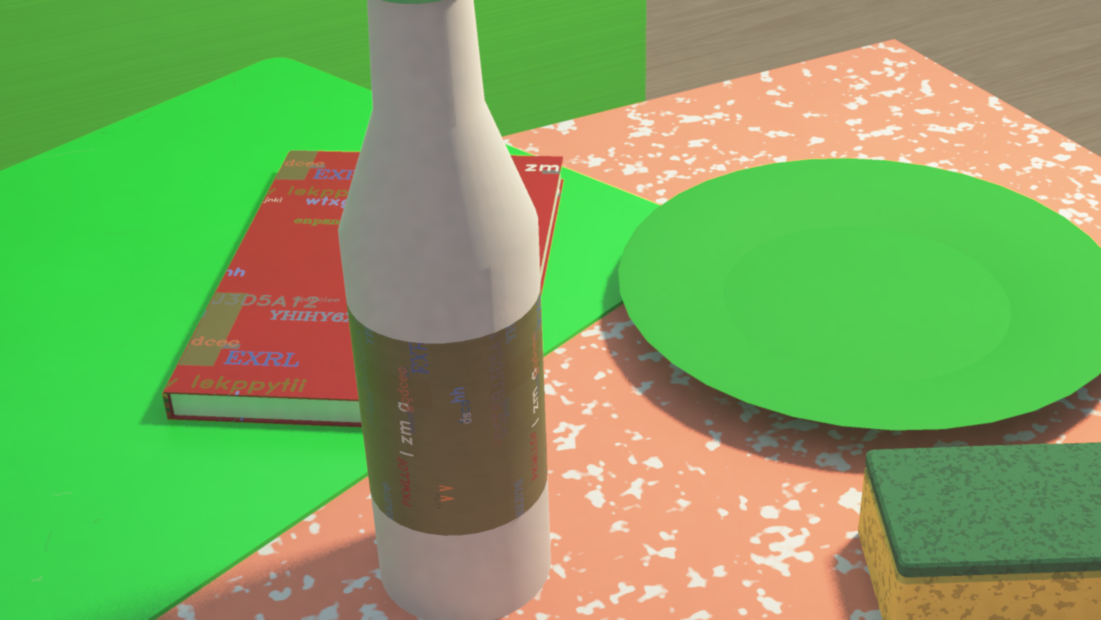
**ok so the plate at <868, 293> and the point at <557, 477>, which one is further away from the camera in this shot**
plate at <868, 293>

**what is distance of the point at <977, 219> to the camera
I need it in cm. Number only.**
68.9

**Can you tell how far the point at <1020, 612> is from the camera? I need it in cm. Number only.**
48.0

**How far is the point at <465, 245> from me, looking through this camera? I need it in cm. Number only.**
42.7

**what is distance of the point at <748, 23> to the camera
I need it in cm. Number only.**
258.5

